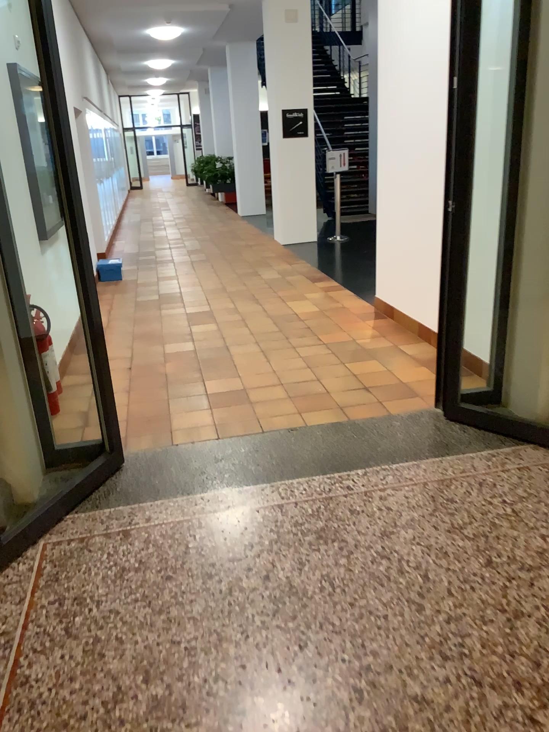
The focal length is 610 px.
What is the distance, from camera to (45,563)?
7.80 feet

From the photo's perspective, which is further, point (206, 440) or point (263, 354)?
point (263, 354)

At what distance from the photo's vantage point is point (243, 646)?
6.36 feet

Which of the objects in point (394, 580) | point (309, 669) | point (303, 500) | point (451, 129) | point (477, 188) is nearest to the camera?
point (309, 669)

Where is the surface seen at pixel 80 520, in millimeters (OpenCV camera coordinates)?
(-841, 707, 2650)

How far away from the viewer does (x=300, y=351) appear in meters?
4.60

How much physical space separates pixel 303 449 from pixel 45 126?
6.31ft

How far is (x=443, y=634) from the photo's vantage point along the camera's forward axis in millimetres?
1938

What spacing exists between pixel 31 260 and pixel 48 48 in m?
1.88

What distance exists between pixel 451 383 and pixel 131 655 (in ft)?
6.94

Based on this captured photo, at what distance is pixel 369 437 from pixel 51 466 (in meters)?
1.66

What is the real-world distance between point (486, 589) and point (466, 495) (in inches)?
23.7

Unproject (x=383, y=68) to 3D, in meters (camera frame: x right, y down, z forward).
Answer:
(0.87, -2.30, 4.84)

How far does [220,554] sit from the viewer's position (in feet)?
7.79

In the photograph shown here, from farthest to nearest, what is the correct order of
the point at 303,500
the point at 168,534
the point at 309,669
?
the point at 303,500 > the point at 168,534 > the point at 309,669

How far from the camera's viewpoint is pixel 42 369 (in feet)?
9.92

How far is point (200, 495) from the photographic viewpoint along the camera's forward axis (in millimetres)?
2801

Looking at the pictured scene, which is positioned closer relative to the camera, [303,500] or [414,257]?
[303,500]

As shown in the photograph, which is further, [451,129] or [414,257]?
[414,257]

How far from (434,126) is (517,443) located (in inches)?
92.1

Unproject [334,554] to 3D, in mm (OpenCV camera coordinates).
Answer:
(235, 756, 2340)

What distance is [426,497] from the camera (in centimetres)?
268

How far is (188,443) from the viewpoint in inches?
129
